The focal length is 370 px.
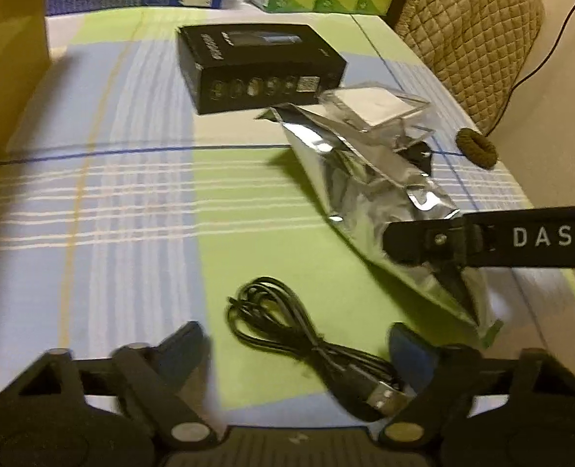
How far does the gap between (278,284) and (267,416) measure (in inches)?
2.72

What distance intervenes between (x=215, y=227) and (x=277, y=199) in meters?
0.046

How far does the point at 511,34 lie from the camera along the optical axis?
62.3cm

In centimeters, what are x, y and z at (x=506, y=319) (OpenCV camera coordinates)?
(15.2, 5.9, 21.5)

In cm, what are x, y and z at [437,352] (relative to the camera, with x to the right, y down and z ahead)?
(4.5, 3.6, 9.9)

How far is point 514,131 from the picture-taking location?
0.782 meters

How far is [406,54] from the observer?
441mm

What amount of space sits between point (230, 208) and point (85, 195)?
0.307ft

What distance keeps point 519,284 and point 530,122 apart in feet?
2.367

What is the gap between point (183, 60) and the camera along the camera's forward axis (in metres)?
0.270

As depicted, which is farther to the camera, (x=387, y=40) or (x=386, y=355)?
(x=387, y=40)

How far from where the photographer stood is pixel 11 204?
0.185 metres

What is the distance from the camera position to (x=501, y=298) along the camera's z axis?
226 mm

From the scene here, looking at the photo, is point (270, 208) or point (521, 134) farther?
point (521, 134)

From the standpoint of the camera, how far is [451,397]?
0.069m

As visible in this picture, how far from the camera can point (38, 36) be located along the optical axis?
0.742 feet

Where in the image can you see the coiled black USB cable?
[307, 340]

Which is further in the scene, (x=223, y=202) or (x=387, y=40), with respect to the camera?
(x=387, y=40)
